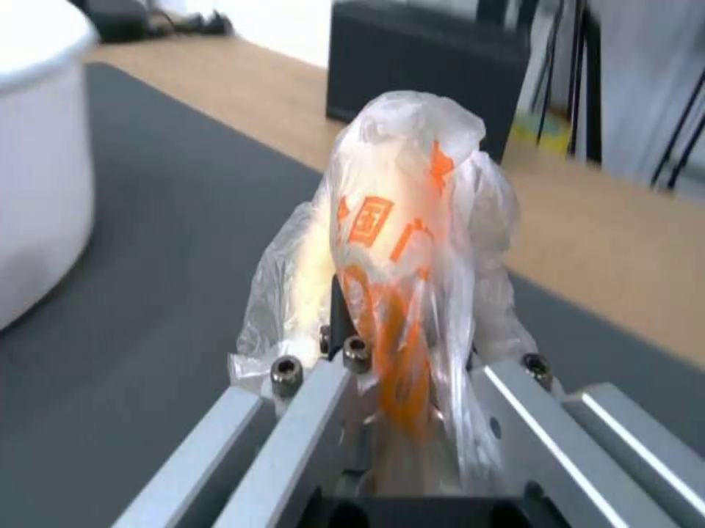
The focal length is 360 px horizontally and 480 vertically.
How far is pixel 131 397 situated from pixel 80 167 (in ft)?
0.367

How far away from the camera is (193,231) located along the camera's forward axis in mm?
238

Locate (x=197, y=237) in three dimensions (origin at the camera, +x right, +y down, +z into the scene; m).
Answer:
(-0.104, -0.013, 0.234)

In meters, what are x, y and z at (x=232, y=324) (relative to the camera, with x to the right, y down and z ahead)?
(-0.068, 0.025, 0.197)

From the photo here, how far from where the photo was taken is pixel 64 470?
0.480 ft

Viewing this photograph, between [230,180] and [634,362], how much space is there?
27.9 centimetres

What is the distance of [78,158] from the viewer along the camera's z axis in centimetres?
20.2

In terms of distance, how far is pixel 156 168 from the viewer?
27.4cm

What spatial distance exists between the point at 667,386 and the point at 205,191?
303mm

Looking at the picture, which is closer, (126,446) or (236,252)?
(126,446)

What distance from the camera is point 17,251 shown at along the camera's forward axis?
0.579ft

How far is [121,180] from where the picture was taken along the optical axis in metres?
0.263

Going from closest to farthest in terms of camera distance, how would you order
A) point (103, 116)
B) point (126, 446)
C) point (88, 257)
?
1. point (126, 446)
2. point (88, 257)
3. point (103, 116)

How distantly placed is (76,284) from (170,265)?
50 millimetres

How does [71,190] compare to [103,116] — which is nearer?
[71,190]

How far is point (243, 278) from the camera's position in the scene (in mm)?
219

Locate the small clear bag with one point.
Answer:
(400,242)

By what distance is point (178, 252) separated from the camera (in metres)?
0.225
